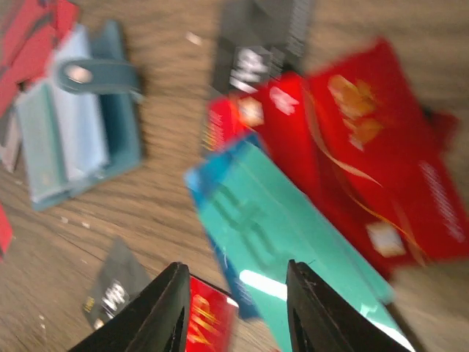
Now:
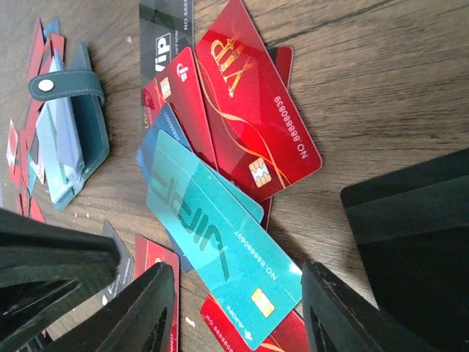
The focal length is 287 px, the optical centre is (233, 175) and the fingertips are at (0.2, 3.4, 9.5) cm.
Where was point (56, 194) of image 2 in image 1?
[40, 193]
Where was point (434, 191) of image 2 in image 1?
out of view
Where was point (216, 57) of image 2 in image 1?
[344, 100]
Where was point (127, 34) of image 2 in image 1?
[193, 33]
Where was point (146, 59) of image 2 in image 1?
[224, 71]
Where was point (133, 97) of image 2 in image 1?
[190, 108]
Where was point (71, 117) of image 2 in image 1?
[98, 115]
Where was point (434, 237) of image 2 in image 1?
out of view
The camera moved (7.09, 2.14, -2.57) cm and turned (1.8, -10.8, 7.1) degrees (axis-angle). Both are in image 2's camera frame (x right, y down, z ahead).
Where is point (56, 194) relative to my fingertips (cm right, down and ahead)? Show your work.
Same point in image 1: (40, 193)
Lens distortion: small
Corrected for the turn = (40, 193) rotated by (-1.8, 10.8, -7.1) degrees = (114, 218)
Disparity in x = 114 - 56 = 58 px
Pixels from centre = 114 - 233 = -119 px
Depth = (focal length * move right - pixels from centre * move ahead) / disparity = (287 * 7.09 - (-119) * (-2.57)) / 58 = (2034.83 - 305.83) / 58 = 1729 / 58 = 29.8 cm
Right of the camera ≈ -18.6 cm
Down from the camera ≈ 2.0 cm
Offset = (right, down, depth) - fingertips = (-18.6, 2.0, 29.8) - (0.2, 3.4, 9.5) = (-18.8, -1.4, 20.3) cm
If I closed now, would that point be between the fingertips? no
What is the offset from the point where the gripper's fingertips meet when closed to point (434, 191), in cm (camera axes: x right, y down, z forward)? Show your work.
Same point in image 1: out of view, so can't triangulate
Depth by eye ≈ 8.1 cm
Right of the camera = (x - centre x) * depth / focal length = (434 - 233) * 8.1 / 287 = 5.7 cm
Down from the camera = (y - centre y) * depth / focal length = (191 - 175) * 8.1 / 287 = 0.5 cm
Offset = (right, down, depth) - fingertips = (5.7, 0.5, 8.1) - (0.2, 3.4, 9.5) = (5.5, -2.9, -1.4) cm
If I closed now, would that point be between the fingertips? no
